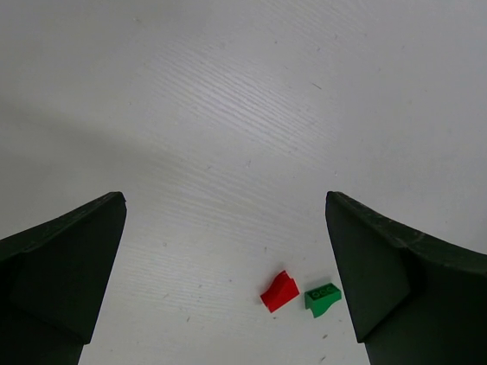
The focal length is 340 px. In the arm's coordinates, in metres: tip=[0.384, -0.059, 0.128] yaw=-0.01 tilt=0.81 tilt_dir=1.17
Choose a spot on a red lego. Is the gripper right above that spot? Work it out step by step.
Red lego: at (282, 291)
Spot straight below the gripper: (172, 161)
Gap right in the image ≈ 0.092 m
Gap up in the image ≈ -0.121 m
Image right, in the arm's axes = (cos(yaw), sin(yaw)) = (cos(-0.01), sin(-0.01)) = (1.000, -0.010)
Image up, in the arm's axes = (-sin(yaw), cos(yaw)) = (0.010, 1.000)
Move = gap right × image right + gap up × image up = 0.092 × (1.000, -0.010) + (-0.121) × (0.010, 1.000) = (0.091, -0.122) m
Target = tip + move = (0.384, -0.059) + (0.091, -0.122) = (0.475, -0.181) m
Distance to move = √(0.091² + (-0.122)²) = 0.152 m
Lined up (within 0.02 m)? 0.152 ≥ 0.02, so no
